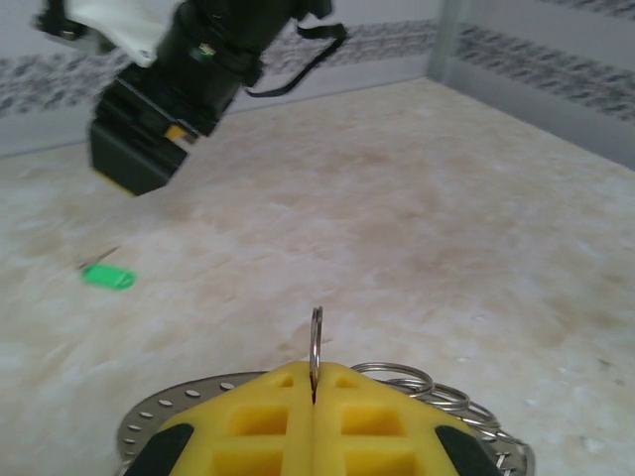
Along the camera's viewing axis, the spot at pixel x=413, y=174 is 531 millimeters out.
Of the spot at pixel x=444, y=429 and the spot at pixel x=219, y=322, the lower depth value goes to the spot at pixel x=444, y=429.
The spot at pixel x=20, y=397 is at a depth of 269 millimeters.
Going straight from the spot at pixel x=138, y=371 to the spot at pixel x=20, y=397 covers 78 millimeters.
